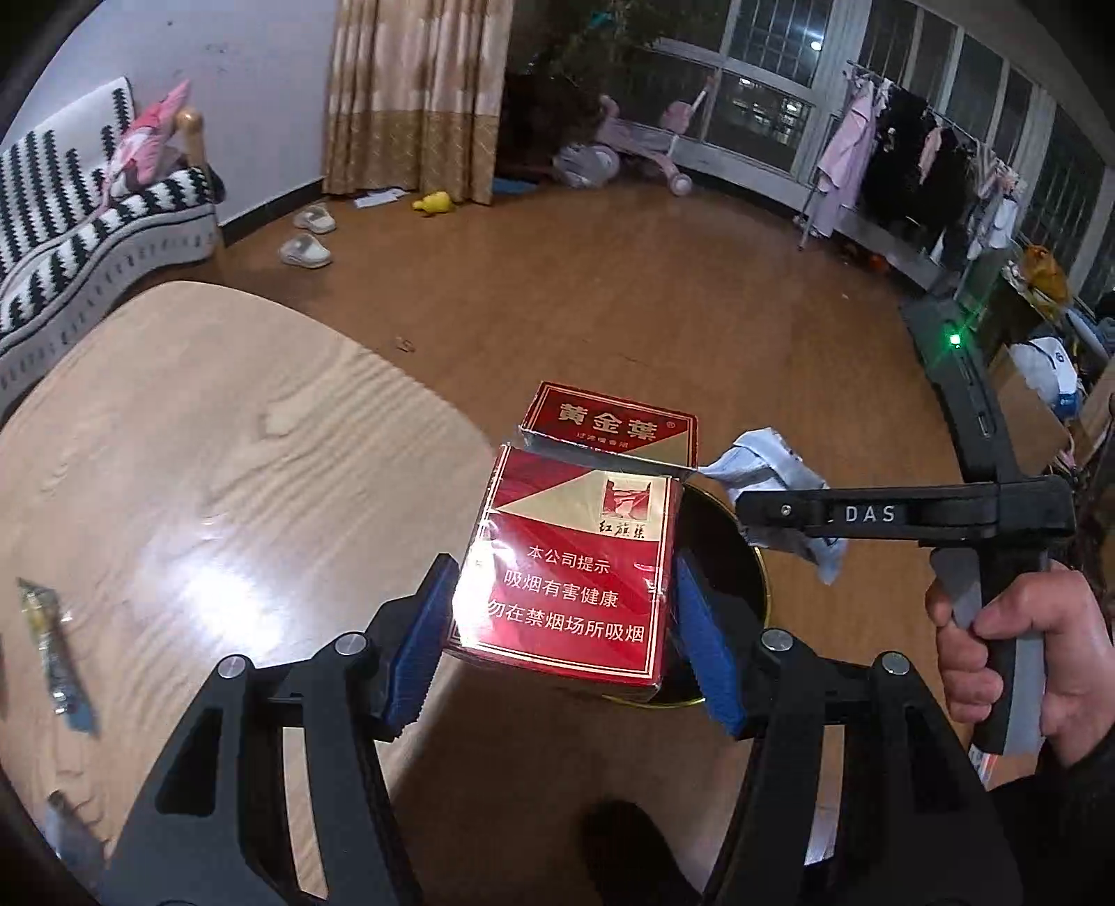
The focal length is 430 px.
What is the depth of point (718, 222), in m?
1.93
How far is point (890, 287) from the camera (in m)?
2.10
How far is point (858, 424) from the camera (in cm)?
100.9
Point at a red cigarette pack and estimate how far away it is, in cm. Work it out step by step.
Pixel: (563, 583)
Edge pixels: (467, 552), (667, 591)
Apparent size = √((667 - 467)² + (591 - 552)²) = 204 px
True size ≈ 5.3 cm
Depth = focal length · true size / apparent size = 430 · 5.3 / 204 = 11.2 cm
